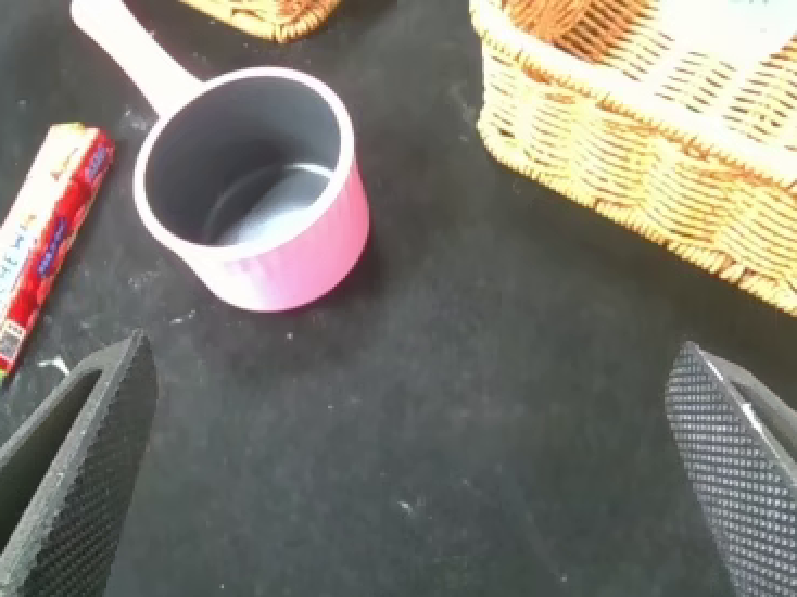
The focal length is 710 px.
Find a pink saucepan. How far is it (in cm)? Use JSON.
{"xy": [248, 183], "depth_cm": 32.6}
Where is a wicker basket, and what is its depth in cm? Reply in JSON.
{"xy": [713, 150], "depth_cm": 21.5}
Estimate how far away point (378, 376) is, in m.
0.285
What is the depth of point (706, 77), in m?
0.296
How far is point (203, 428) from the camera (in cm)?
29.5
